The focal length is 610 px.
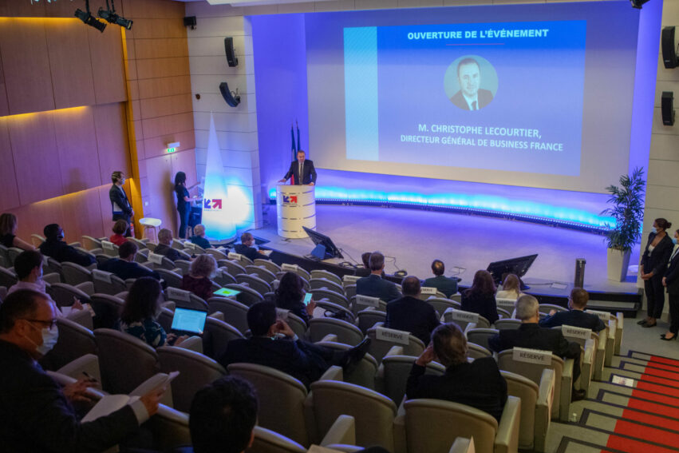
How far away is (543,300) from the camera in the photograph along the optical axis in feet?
27.7

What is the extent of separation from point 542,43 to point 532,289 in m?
4.63

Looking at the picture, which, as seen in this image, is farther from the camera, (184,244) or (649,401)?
(184,244)

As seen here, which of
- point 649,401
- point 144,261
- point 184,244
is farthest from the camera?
point 184,244

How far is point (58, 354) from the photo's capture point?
3733 mm

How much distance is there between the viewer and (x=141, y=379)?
11.0 ft

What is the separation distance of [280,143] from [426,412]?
1117cm

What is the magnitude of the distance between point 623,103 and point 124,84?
28.7 ft

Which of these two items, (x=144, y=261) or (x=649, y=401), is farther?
(x=144, y=261)

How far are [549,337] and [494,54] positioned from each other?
8.14 m

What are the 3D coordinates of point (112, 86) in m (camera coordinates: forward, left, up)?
(10.85, 4.04, 2.48)

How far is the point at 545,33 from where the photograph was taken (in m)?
10.5

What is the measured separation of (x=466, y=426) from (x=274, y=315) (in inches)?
47.9

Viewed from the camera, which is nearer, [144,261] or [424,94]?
[144,261]

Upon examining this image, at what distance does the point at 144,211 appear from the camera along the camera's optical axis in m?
11.7

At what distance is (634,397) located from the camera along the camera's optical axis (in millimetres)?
4976

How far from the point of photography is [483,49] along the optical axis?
11.2 metres

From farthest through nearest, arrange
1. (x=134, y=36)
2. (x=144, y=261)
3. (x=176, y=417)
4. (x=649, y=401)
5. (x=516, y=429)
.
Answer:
(x=134, y=36) → (x=144, y=261) → (x=649, y=401) → (x=516, y=429) → (x=176, y=417)

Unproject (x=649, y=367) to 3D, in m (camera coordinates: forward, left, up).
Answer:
(6.06, -3.10, -1.41)

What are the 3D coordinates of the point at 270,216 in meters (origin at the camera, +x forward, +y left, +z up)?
(13.47, 1.51, 0.21)

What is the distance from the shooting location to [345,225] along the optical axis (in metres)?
12.5

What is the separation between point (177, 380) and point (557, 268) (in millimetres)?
7639

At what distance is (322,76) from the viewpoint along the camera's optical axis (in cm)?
1305
